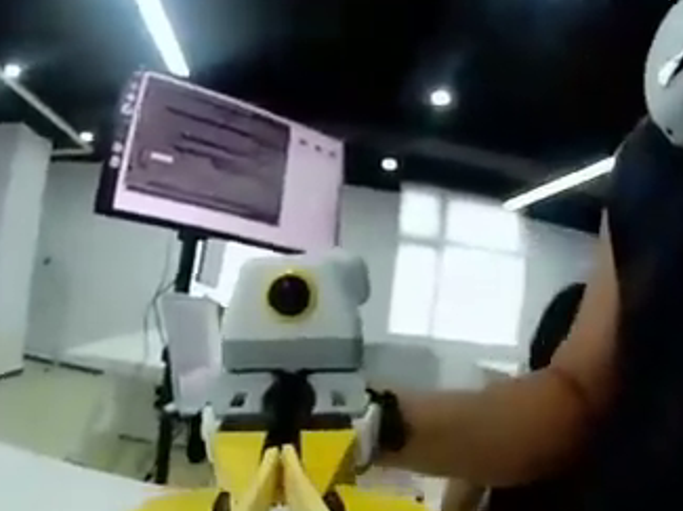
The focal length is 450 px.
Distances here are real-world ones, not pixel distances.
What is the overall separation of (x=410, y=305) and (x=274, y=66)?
9.325 feet

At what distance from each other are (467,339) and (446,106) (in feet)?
8.333

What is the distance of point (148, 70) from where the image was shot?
848 millimetres

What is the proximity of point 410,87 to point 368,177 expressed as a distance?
1.645 metres

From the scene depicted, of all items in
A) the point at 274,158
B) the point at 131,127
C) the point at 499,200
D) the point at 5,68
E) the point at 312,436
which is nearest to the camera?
the point at 312,436

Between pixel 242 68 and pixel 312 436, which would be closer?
pixel 312 436

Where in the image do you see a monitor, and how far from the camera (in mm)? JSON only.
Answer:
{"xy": [219, 158], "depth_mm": 952}

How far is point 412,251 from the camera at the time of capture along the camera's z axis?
4.888 metres

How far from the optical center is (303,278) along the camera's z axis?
23.2 cm

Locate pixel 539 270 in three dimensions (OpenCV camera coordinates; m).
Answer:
(2.405, 0.127, 5.017)

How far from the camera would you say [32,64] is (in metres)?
2.835

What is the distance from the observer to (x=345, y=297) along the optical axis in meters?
0.240

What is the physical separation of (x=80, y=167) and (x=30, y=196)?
827 millimetres

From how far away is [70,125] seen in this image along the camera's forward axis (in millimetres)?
3777

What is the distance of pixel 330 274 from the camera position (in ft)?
0.790

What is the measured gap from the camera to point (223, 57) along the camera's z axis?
3.099m

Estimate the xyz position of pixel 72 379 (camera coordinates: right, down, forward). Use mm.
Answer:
(-2824, 1282, 3940)

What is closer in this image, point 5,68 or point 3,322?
point 5,68
